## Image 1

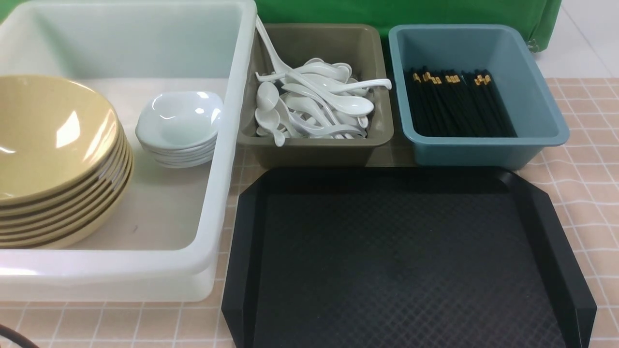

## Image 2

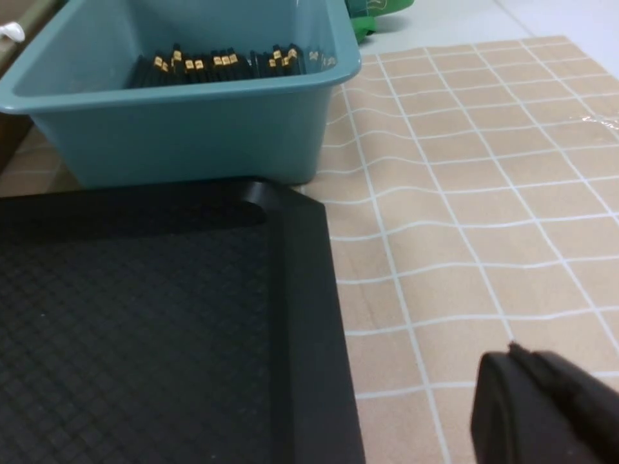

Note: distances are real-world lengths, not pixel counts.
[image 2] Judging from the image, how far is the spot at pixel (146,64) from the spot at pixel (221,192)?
Roughly 26cm in a straight line.
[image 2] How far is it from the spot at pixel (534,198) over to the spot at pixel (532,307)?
Close to 11cm.
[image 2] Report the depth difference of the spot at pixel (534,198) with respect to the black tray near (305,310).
Approximately 11cm.
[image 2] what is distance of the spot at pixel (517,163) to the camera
Its depth is about 43cm.
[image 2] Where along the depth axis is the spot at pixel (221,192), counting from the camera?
It's roughly 41cm from the lens.
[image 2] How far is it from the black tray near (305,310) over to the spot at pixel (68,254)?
~18cm
